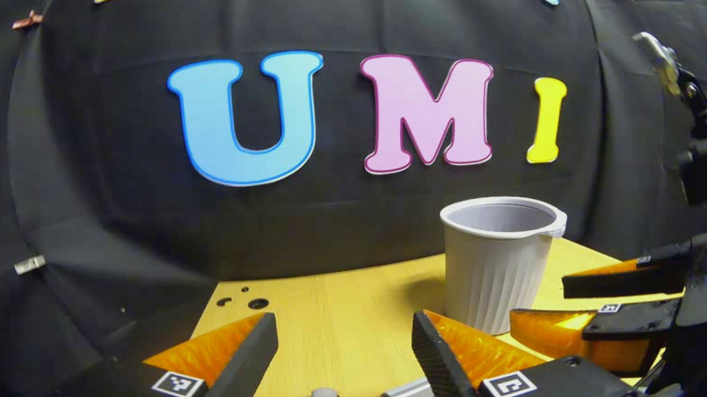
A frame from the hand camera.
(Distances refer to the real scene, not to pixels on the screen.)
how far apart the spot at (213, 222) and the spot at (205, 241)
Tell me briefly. I'd say 0.07 m.
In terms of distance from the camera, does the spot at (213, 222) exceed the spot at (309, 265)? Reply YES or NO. NO
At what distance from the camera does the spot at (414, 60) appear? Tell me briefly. Maybe 0.57 m.
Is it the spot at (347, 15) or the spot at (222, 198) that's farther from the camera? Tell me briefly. The spot at (222, 198) is further away.
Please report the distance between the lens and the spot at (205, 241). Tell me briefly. Approximately 0.65 m.
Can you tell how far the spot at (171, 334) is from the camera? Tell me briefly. I'd estimate 0.59 m.
